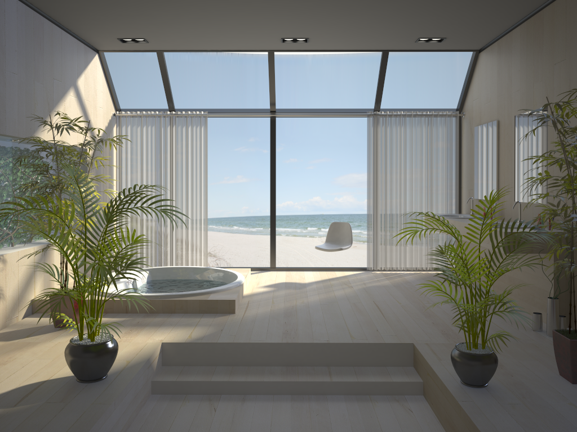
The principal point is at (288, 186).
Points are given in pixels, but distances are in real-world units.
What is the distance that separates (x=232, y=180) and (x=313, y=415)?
1388 cm

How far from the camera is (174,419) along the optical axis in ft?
9.87

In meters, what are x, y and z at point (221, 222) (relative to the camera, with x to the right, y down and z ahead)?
(-2.25, 1.21, 16.63)

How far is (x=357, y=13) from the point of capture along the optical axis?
4.67 metres

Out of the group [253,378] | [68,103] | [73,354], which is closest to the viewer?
[73,354]

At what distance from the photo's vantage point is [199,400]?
3270 millimetres

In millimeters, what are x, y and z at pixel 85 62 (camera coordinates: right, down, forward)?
(-2284, -1394, 5623)

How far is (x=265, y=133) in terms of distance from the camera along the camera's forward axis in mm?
16839

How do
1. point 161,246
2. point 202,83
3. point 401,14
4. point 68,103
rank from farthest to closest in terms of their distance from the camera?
1. point 202,83
2. point 161,246
3. point 68,103
4. point 401,14

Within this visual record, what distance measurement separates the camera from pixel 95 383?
2897 mm

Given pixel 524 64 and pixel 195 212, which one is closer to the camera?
pixel 524 64

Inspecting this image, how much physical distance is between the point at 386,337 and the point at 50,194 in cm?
284

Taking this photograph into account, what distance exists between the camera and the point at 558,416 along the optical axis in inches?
97.9

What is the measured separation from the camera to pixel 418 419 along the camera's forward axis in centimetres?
301

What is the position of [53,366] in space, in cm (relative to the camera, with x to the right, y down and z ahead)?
(-149, 115, 316)

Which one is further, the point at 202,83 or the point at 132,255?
the point at 202,83

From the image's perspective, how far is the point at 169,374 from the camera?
3.48 meters

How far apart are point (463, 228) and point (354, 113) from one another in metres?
2.22

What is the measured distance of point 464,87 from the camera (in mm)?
6350

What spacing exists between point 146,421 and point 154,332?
95 centimetres

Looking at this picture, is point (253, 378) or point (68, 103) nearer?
point (253, 378)

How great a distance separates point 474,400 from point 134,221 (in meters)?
4.95

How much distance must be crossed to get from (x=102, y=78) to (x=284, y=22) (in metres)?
2.55
